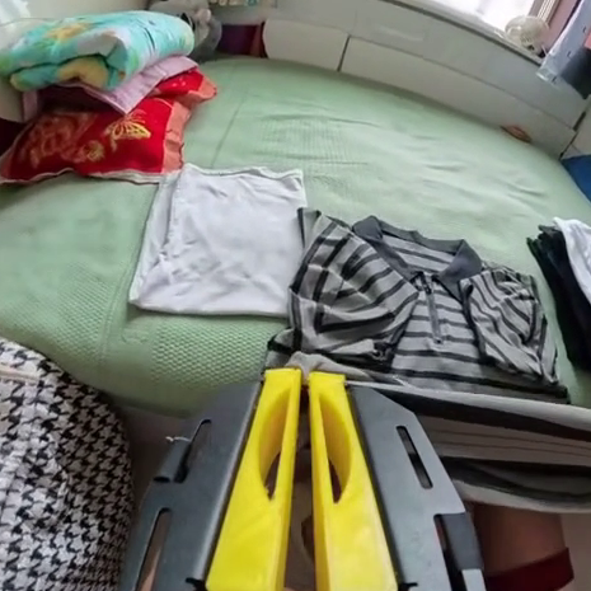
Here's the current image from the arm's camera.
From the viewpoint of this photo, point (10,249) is 0.599 m away.
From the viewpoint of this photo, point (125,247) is 0.645 m away.
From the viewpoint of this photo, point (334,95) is 1.437 m away.
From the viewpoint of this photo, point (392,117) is 1.394 m away.
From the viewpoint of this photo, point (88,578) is 0.454 m away.
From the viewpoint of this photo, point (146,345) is 0.527 m away.
